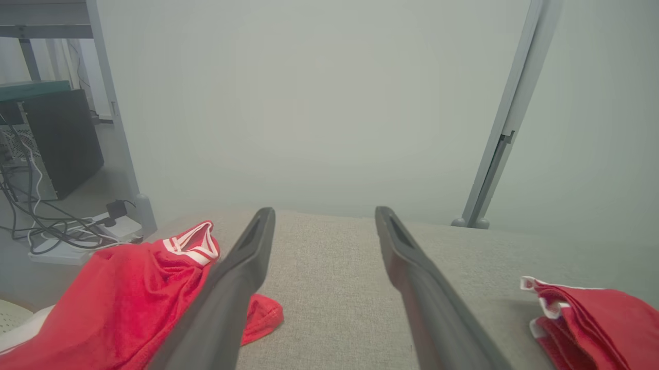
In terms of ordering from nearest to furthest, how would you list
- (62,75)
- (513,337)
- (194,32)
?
(513,337)
(194,32)
(62,75)

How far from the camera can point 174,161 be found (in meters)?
0.69

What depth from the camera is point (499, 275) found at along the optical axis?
1.069 feet

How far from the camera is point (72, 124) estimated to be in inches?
48.91

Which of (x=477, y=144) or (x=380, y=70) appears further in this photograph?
(x=477, y=144)

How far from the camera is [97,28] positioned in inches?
21.20

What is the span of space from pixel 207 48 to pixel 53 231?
977 mm

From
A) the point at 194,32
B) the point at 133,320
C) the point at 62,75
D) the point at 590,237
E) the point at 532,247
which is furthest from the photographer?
the point at 62,75

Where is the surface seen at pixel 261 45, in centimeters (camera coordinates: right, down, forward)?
(-15.4, -34.8, 56.2)

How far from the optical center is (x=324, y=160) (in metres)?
0.68

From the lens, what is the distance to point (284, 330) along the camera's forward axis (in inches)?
9.38

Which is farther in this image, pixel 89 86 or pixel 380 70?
pixel 89 86

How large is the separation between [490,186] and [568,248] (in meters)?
0.33

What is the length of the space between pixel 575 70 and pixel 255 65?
75.7cm

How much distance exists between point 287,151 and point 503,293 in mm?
548

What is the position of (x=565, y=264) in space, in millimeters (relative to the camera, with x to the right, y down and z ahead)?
(350, 98, 360)

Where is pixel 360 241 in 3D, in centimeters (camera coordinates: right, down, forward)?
(4.6, 6.5, 38.1)

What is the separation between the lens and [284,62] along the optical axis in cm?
57.7

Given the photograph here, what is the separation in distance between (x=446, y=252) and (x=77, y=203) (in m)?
1.57

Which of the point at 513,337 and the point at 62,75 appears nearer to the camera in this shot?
the point at 513,337

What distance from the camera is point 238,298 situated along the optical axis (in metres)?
0.07

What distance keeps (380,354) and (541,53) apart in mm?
735

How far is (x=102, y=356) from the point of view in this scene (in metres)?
0.17
